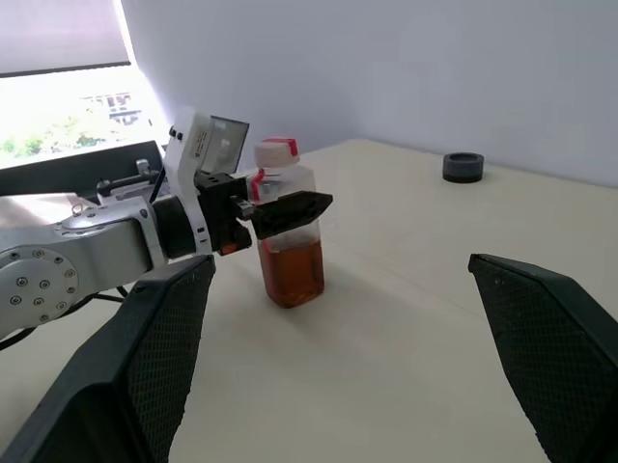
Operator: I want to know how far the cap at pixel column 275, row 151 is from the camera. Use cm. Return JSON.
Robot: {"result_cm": 29.9}
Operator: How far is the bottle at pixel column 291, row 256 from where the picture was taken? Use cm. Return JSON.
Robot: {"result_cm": 34.5}
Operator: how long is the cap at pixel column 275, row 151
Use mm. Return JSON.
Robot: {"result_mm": 34}
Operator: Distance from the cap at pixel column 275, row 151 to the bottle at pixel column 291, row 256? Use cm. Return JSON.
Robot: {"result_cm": 9.7}
